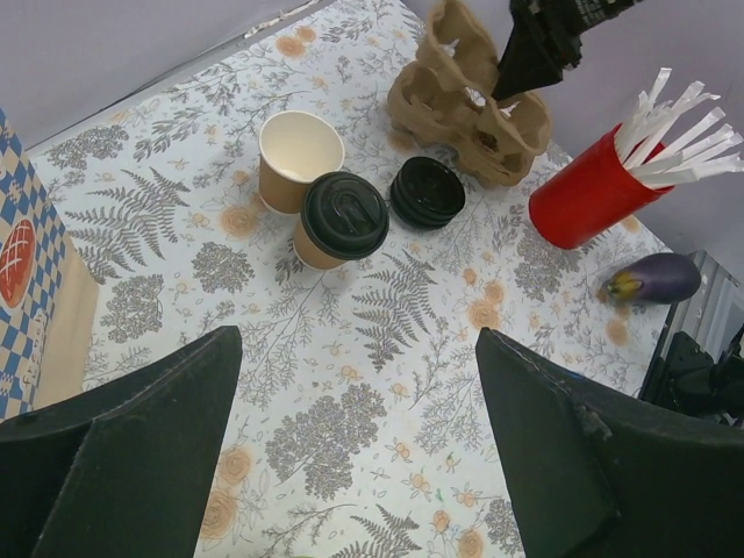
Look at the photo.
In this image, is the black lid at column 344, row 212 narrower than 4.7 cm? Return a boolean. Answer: false
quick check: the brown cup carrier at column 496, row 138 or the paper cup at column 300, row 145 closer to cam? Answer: the paper cup
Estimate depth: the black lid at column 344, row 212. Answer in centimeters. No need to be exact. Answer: 42 cm
